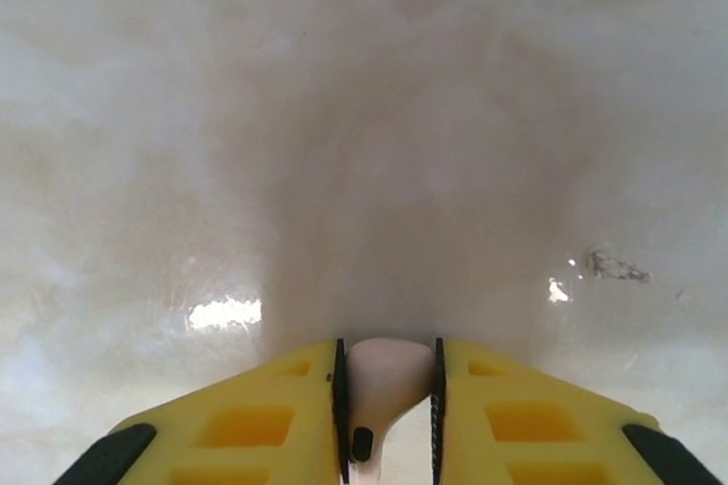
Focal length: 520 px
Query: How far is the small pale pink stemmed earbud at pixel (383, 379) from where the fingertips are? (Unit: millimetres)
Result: 7 millimetres
